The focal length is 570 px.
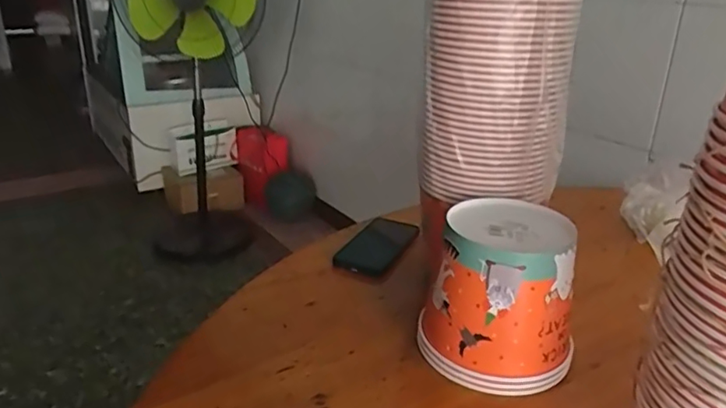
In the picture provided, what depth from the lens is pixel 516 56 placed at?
59.3 centimetres

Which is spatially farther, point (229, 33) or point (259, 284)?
point (229, 33)

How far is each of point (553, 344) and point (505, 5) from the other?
341 millimetres

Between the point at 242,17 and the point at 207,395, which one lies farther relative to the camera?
the point at 242,17

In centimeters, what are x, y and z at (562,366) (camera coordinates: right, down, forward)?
(20.5, 16.7, 59.1)

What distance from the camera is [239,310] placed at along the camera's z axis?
2.257 feet

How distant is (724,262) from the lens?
0.37 m

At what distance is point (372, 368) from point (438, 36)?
36.3 centimetres

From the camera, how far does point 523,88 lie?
0.60m

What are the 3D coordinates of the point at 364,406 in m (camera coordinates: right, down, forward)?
(0.001, 0.195, 0.553)

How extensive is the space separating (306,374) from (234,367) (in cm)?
7.4

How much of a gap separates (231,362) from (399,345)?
18.1 centimetres

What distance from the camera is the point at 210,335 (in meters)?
0.65

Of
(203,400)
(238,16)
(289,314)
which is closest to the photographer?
(203,400)

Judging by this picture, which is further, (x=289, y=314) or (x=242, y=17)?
(x=242, y=17)

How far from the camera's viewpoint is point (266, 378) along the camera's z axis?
1.888 feet

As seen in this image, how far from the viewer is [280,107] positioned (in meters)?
2.60

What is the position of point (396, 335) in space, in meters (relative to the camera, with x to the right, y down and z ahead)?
(0.039, 0.150, 0.655)

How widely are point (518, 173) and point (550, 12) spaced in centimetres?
17.2

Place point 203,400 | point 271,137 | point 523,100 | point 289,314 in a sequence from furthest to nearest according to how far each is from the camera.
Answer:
point 271,137 → point 289,314 → point 523,100 → point 203,400

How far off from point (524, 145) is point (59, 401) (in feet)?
5.22

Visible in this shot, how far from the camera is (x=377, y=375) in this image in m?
0.59

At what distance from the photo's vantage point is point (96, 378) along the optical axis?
170.0 cm
